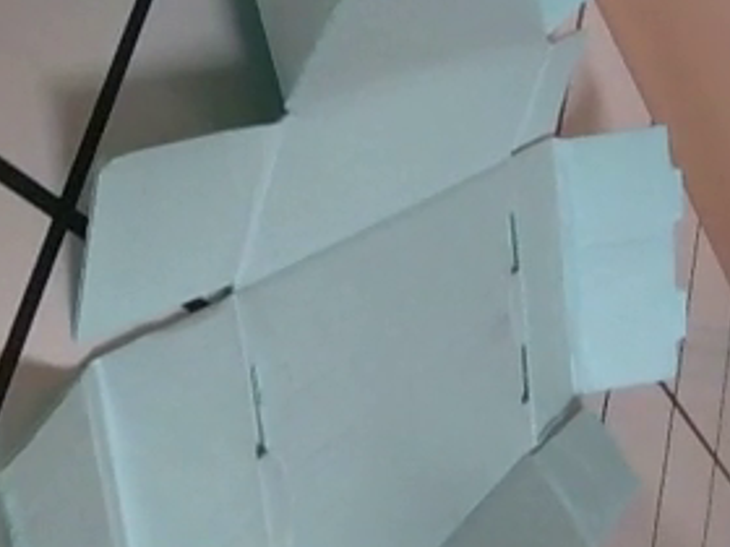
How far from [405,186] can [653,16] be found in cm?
22.5

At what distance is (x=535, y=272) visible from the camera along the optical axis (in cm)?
36.3

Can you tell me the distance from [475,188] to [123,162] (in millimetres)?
164

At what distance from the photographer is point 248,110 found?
21.9cm

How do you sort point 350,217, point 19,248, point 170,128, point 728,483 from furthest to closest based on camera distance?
point 728,483, point 350,217, point 170,128, point 19,248

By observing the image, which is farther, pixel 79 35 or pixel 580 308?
pixel 580 308

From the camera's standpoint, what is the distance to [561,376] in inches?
15.28

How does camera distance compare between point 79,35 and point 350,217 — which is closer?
point 79,35

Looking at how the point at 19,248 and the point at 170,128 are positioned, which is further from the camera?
the point at 170,128

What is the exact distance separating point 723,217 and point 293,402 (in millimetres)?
438

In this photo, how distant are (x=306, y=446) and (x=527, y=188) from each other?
14.9 centimetres

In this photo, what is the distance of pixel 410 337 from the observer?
0.287 meters

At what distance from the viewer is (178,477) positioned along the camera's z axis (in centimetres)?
20.3

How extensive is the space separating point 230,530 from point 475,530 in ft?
0.418

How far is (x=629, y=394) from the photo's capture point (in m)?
0.463

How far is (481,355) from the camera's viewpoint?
327mm

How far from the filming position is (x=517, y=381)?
35.3 cm

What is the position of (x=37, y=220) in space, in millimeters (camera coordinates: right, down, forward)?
(-55, -9, 169)

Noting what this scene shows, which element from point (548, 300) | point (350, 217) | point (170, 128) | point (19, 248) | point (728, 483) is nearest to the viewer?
point (19, 248)

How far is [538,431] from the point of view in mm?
371

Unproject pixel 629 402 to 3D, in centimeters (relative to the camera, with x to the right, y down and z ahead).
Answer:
(11.2, 5.5, 46.4)

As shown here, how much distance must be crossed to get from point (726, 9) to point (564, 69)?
10.9 cm

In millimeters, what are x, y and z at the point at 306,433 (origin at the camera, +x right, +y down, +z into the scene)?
(-14, 37, 243)
